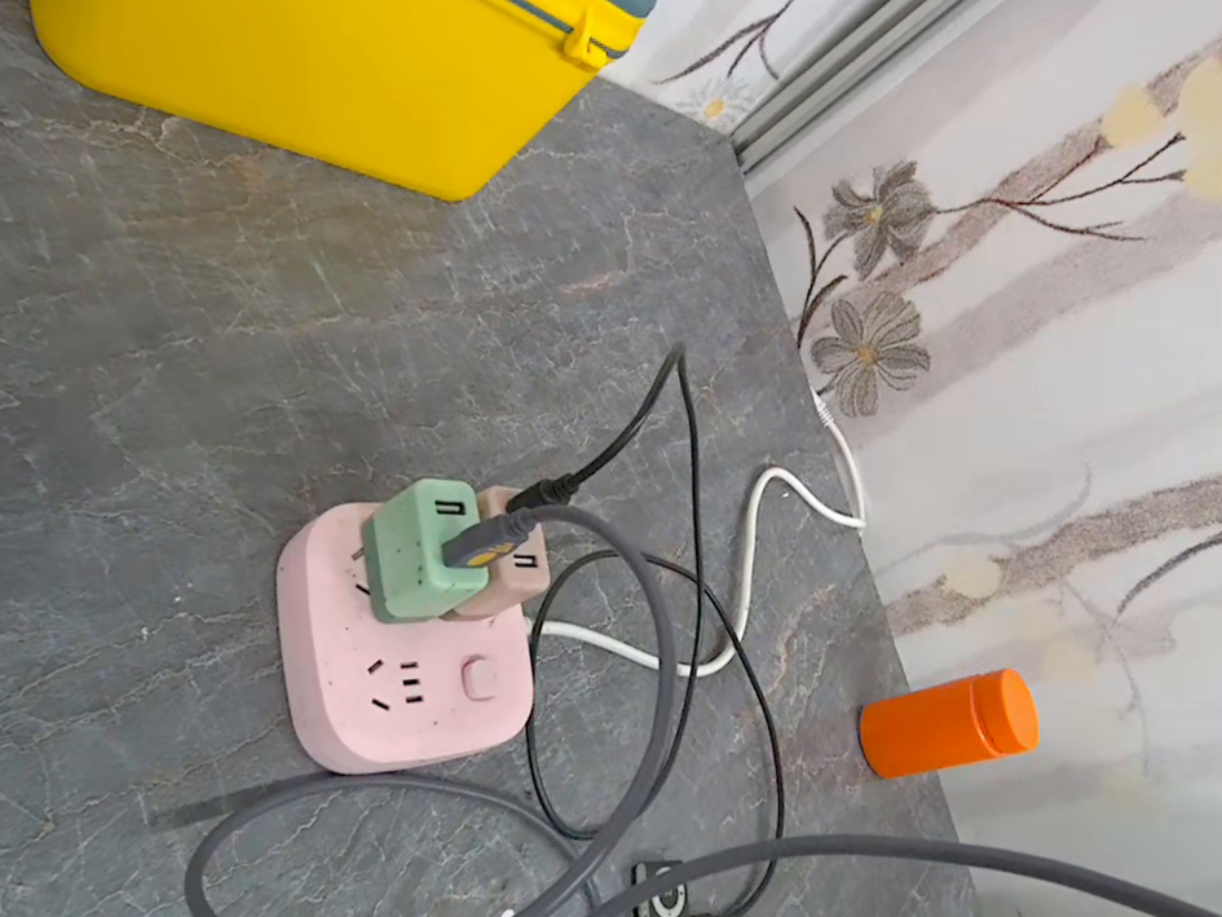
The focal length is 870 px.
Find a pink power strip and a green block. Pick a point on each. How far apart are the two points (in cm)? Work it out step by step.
Pink power strip: pixel (419, 692), depth ≈ 34.2 cm
Green block: pixel (427, 515), depth ≈ 31.6 cm
Gap in the image plane ≈ 6.5 cm
Depth gap = 34.2 - 31.6 = 2.6 cm
Distance = sqrt(gap in the image plane^2 + depth gap^2) = sqrt(6.5^2 + 2.6^2) = 7.0 cm
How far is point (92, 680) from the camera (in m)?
0.287
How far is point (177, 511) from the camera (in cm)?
32.3
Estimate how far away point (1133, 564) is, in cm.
67.9
